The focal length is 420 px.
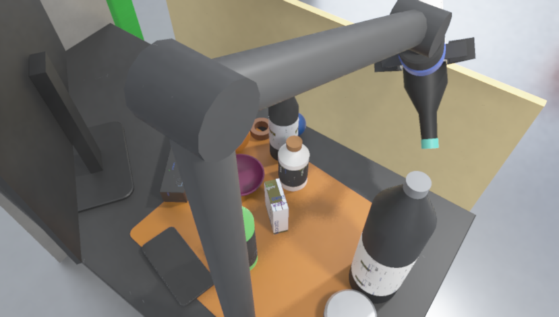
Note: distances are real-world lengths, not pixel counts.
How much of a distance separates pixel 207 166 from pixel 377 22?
0.730 ft

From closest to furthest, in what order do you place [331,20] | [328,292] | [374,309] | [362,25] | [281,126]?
[362,25] < [374,309] < [328,292] < [281,126] < [331,20]

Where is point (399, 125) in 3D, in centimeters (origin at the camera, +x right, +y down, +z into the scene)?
(31.9, -8.8, 111.4)

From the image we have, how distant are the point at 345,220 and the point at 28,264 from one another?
1.279 metres

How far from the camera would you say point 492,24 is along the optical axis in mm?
2372

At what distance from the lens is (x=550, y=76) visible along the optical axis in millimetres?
2107

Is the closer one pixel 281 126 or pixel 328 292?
pixel 328 292

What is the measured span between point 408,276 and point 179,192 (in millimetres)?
454

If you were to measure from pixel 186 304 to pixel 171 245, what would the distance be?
11.7 centimetres

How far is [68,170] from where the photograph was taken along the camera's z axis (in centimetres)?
73.6

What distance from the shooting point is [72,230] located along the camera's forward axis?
0.663 meters

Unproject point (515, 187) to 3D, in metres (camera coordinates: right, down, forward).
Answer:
(0.963, 0.119, 1.709)

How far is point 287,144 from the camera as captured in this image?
0.778 metres

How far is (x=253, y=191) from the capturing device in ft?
2.725

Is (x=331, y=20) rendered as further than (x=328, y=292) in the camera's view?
Yes

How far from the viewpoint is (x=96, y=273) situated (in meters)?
0.760

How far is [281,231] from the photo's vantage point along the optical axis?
799 mm

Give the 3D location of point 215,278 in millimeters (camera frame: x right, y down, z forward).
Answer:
(-63, 117, 411)

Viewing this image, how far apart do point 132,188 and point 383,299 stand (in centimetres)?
52.9

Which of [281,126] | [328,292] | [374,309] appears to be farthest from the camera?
[281,126]

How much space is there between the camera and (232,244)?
1.156 feet

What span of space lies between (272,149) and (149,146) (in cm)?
28.0

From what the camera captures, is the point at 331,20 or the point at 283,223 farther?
the point at 331,20
